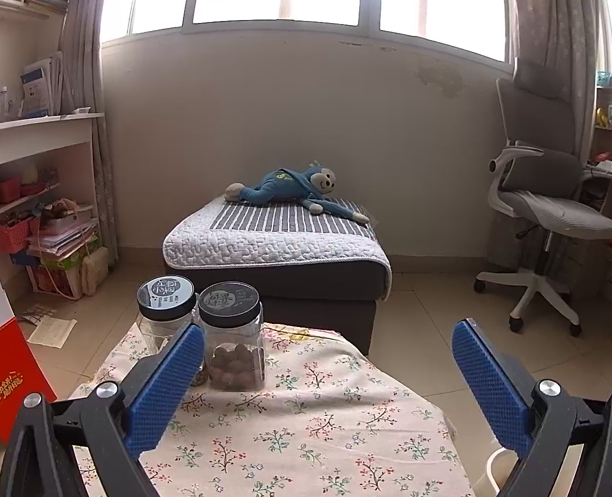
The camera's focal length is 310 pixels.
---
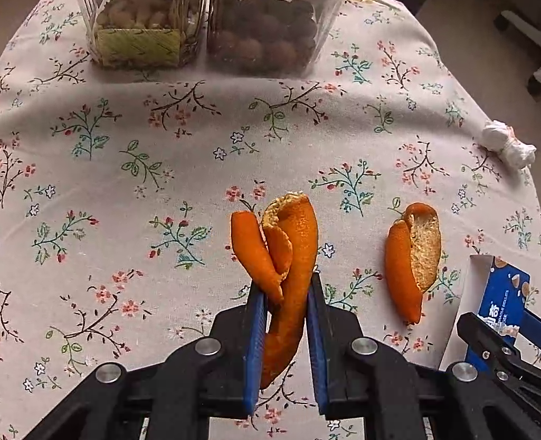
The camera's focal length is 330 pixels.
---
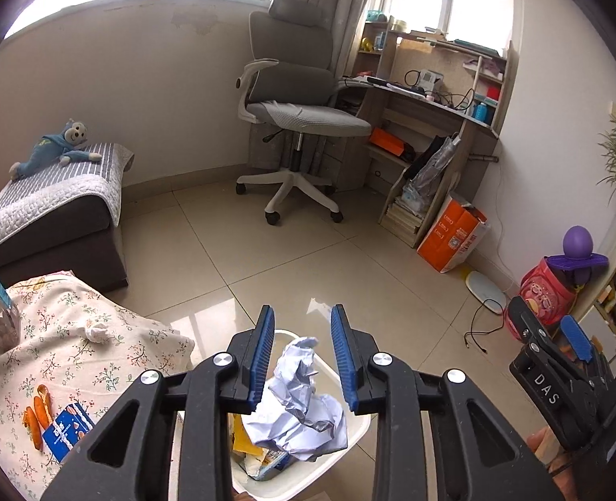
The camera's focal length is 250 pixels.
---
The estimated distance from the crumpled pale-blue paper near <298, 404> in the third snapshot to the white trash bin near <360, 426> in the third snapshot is 0.275 m.
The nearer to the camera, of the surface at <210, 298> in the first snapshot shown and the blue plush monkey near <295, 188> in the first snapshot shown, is the surface at <210, 298> in the first snapshot shown.
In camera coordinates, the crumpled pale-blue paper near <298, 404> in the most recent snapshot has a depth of 0.095 m.
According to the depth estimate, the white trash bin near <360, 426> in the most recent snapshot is 0.283 m from the camera.
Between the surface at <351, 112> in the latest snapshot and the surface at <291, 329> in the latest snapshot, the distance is 1.192 m.
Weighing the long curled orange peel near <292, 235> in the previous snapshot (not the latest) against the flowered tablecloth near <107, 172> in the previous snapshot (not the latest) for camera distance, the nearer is the long curled orange peel.
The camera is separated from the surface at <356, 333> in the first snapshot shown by 0.813 m.
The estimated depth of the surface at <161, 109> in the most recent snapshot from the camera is 0.871 m.
